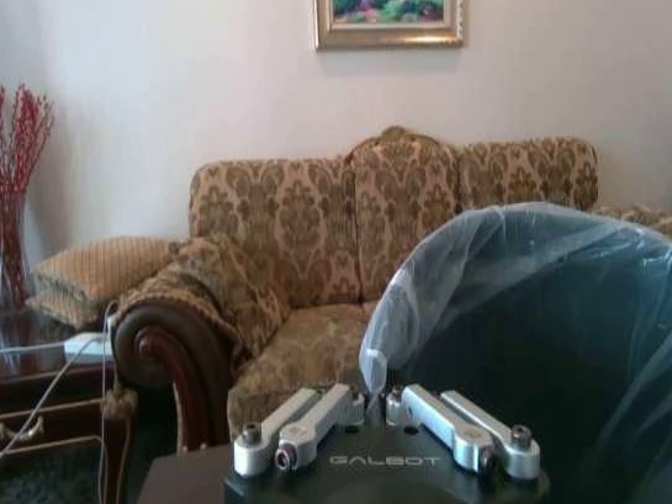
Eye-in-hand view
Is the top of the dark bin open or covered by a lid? Open, with no lid
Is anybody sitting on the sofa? No, nobody is.
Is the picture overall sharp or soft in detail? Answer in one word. Soft
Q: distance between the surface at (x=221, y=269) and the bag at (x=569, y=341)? Roughly 127 centimetres.
